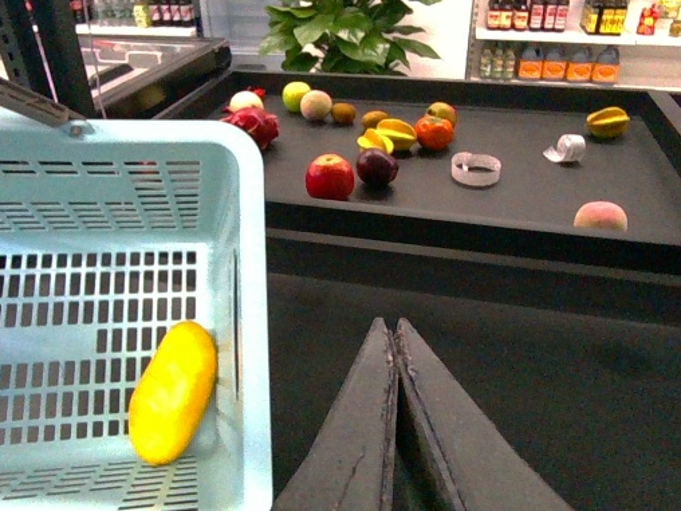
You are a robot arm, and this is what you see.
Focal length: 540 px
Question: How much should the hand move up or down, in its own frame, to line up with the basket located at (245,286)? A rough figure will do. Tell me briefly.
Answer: The gripper should go 15 centimetres down.

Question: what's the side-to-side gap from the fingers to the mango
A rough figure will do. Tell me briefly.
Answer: From here, 15 centimetres left.

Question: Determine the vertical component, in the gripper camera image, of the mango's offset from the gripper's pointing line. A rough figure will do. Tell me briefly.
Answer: Shift 29 centimetres down to line up.

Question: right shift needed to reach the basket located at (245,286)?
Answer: No.

